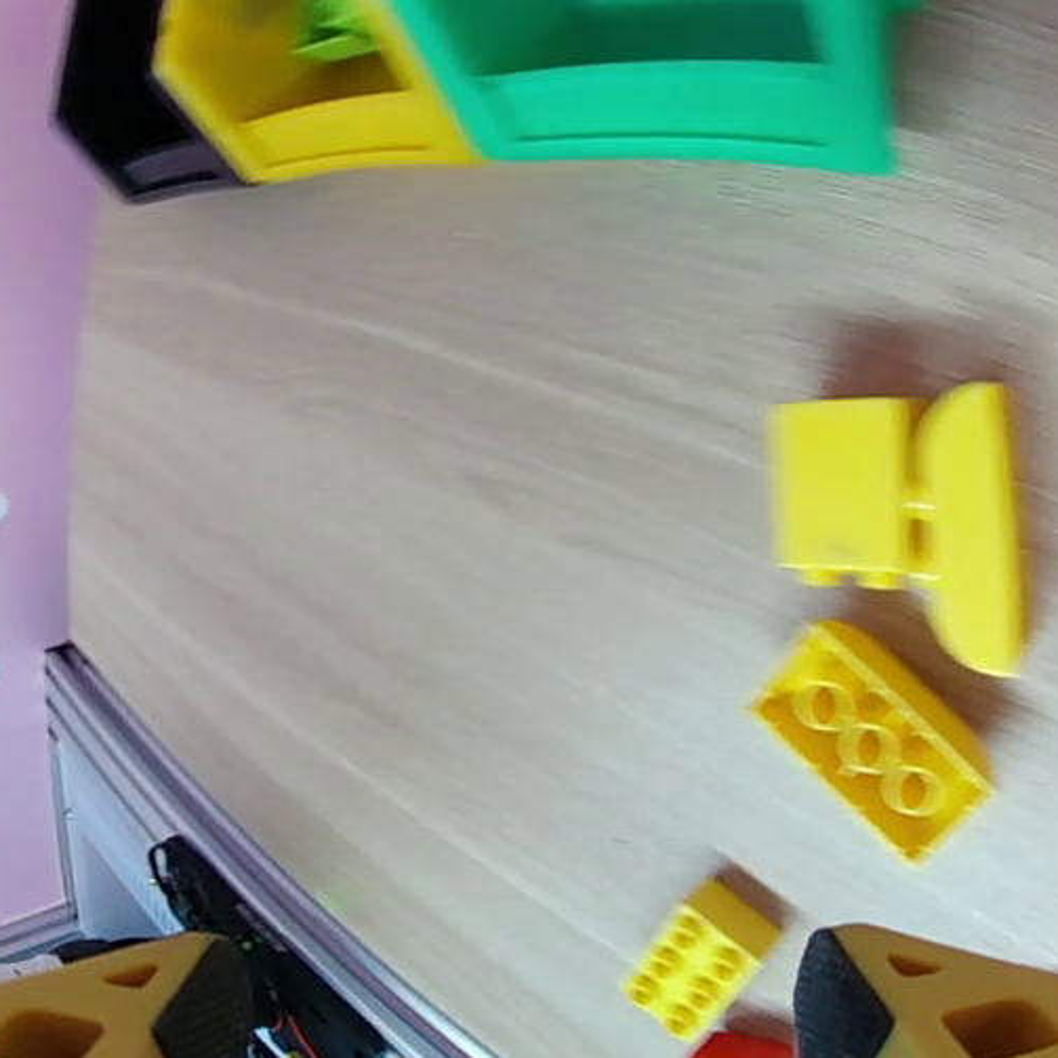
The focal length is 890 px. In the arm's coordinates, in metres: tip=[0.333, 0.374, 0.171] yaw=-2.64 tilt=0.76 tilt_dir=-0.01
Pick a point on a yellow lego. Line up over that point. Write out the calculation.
Yellow lego: at (905, 764)
Going straight down, the gripper lands at: (895, 688)
Offset right in the picture ≈ 0.006 m
Offset up in the picture ≈ -0.019 m
Picture right, in the arm's axes = (cos(yaw), sin(yaw)) = (cos(-2.64), sin(-2.64)) = (-0.877, -0.481)
Picture up, in the arm's axes = (-sin(yaw), cos(yaw)) = (0.481, -0.877)
Move = offset right · picture right + offset up · picture up = 0.006 · (-0.877, -0.481) + (-0.019) · (0.481, -0.877) = (-0.014, 0.014) m
New position = tip + move = (0.333, 0.374) + (-0.014, 0.014) = (0.319, 0.388) m
Distance to move = √((-0.014)² + 0.014²) = 0.01980 m
Lined up already (within 0.02 m)? 0.01980 < 0.02, so yes
